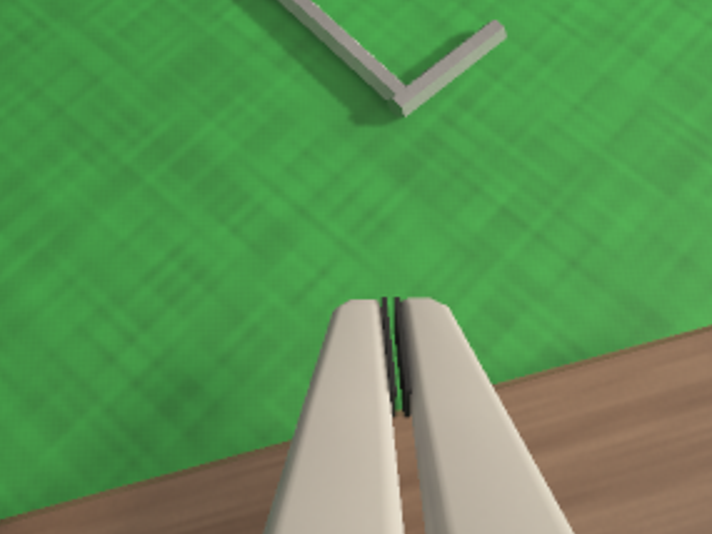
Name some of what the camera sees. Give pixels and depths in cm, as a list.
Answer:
- hex key [326, 23]: 21.3 cm
- block [630, 472]: 15.1 cm

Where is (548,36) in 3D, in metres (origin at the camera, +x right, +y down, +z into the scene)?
(0.041, -0.050, 0.220)

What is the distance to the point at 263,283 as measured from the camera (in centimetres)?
19.4

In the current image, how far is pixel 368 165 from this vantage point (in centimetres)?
20.5

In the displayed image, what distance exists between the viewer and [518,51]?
0.218m

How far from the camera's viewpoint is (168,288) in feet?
0.633

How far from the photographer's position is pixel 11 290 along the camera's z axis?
0.628ft

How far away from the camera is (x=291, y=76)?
213 mm

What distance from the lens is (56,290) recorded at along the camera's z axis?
0.630 feet

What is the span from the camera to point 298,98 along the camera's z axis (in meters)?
0.211
